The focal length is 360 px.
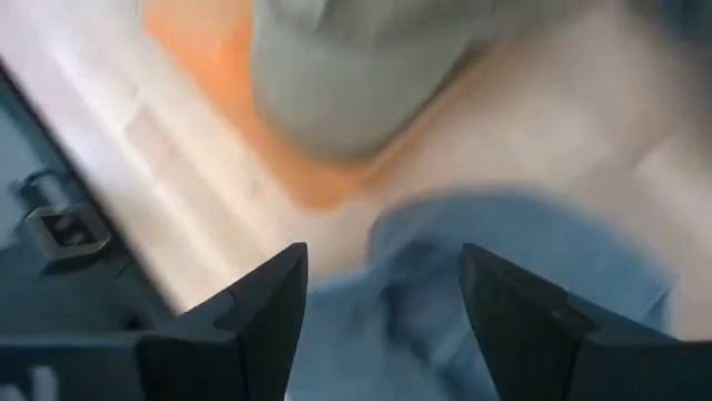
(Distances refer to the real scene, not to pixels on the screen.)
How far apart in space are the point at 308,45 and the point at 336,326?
0.633 ft

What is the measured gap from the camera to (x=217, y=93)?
11.60 inches

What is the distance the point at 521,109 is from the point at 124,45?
0.33 metres

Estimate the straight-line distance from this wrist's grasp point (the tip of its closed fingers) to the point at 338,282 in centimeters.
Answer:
7.8

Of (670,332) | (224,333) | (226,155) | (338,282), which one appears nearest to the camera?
(224,333)

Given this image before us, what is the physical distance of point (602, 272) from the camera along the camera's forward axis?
0.21 m

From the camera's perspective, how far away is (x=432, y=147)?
0.833 feet

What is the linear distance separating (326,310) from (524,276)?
130mm

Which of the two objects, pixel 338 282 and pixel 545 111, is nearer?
pixel 338 282

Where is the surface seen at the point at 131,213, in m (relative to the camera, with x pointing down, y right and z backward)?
(0.013, -0.202, -0.325)

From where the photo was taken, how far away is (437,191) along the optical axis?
0.833 ft

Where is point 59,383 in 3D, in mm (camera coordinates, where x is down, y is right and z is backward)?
(19, -31, -37)

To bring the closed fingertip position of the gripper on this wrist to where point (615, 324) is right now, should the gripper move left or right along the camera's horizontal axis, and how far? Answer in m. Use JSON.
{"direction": "right", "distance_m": 0.033}

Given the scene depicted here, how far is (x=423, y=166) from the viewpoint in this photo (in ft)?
0.84

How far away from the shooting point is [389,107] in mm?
258

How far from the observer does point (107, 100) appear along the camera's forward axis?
326mm

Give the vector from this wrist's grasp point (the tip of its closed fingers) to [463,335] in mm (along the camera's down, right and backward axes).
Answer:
(64, 56, -107)

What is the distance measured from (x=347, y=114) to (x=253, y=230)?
0.12 m

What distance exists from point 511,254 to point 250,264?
197 mm

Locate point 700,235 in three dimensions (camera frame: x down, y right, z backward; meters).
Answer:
(0.022, 0.210, -0.216)

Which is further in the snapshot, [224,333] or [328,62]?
[328,62]

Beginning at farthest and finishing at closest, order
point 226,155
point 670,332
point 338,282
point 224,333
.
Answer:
point 226,155 → point 670,332 → point 338,282 → point 224,333

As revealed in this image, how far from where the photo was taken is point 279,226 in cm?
28.7

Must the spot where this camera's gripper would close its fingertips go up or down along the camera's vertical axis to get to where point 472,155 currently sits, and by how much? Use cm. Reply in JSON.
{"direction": "up", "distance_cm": 4.8}

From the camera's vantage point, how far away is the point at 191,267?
311 millimetres

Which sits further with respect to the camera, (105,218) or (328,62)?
(105,218)

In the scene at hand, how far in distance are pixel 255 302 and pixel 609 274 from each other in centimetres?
22.6
